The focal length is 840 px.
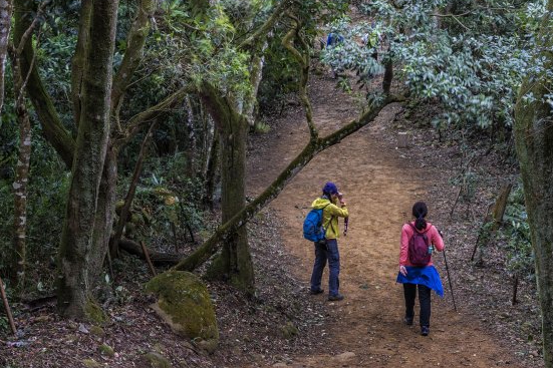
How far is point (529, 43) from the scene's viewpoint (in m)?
8.65

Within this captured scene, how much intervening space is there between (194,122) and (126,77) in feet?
29.3

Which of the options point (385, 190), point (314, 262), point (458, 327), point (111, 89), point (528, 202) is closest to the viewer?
point (528, 202)

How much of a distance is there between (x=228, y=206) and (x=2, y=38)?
5528 mm

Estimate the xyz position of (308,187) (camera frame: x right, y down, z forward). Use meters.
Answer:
(0.85, 0.08, 22.30)

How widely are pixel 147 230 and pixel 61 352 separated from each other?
524 cm

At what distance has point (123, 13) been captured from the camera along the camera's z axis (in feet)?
45.0

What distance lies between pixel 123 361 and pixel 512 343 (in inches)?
236

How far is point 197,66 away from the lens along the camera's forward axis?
11.1 metres

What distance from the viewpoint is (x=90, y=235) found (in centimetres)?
967

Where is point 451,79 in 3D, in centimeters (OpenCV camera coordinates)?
(228, -137, 1107)

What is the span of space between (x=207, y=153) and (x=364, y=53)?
8.08 metres

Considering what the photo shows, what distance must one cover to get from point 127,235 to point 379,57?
4.87m

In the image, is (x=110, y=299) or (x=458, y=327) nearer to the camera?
(x=110, y=299)

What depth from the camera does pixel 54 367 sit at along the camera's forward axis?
8240 mm

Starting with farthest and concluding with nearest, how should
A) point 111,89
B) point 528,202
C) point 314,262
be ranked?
point 314,262 → point 111,89 → point 528,202

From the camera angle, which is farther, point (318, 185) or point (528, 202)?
point (318, 185)

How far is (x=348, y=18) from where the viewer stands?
12.6 m

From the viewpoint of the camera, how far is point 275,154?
2535 centimetres

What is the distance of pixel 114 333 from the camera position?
32.1 ft

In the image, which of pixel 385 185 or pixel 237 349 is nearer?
pixel 237 349

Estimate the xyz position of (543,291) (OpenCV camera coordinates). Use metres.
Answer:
(2.52, 1.01, 8.02)

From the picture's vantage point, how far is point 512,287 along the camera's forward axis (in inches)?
586
